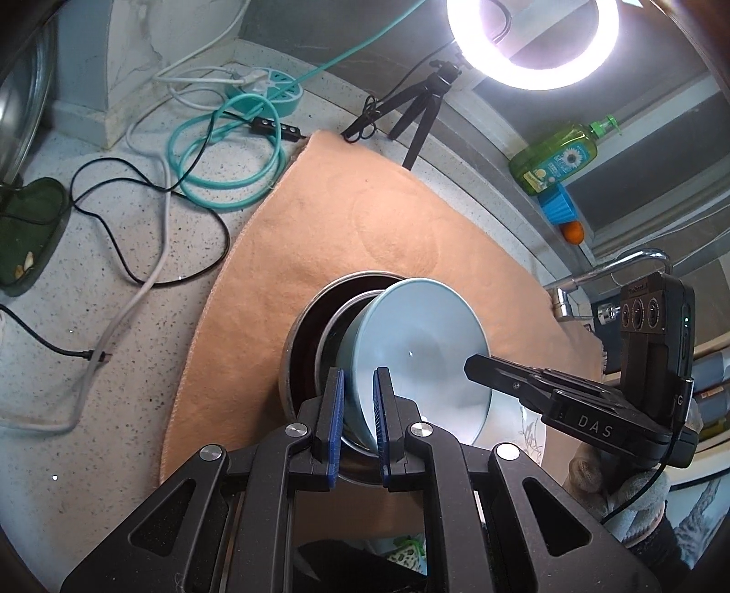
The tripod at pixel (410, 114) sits 14.0 in from the camera.
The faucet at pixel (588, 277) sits 17.0 in from the camera.
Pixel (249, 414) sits 7.2 in from the camera.
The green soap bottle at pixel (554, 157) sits 15.6 in from the camera.
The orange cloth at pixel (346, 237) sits 10.8 in from the camera.
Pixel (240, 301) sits 8.0 in from the camera.
